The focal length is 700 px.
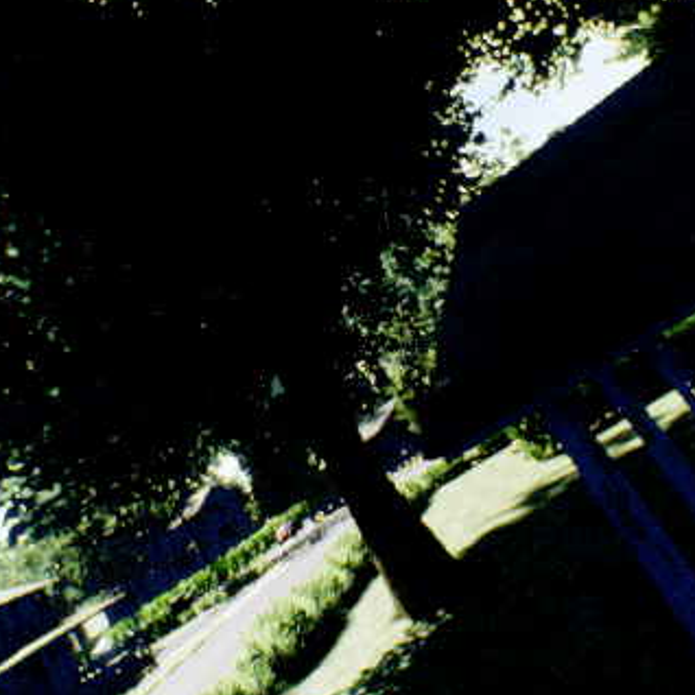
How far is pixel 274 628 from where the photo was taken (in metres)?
19.9

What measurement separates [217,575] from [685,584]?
7563cm

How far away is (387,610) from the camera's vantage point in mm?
19708

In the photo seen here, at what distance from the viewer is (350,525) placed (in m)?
49.0

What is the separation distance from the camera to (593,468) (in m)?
4.71

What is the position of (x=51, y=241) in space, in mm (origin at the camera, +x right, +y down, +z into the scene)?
(-4054, -1493, 9335)

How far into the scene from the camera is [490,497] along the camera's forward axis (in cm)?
2610

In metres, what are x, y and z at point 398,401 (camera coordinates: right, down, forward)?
(3.72, 3.48, 52.07)

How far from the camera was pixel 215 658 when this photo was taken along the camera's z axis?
30.7 metres

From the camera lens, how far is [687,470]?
6.82 m

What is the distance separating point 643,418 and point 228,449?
19.7 m

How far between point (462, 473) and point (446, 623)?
23.0 m

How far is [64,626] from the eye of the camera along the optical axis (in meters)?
46.5

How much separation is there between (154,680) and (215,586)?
42599mm

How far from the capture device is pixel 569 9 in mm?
19409

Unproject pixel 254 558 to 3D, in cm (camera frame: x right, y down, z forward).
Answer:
(-1026, 2239, 8075)
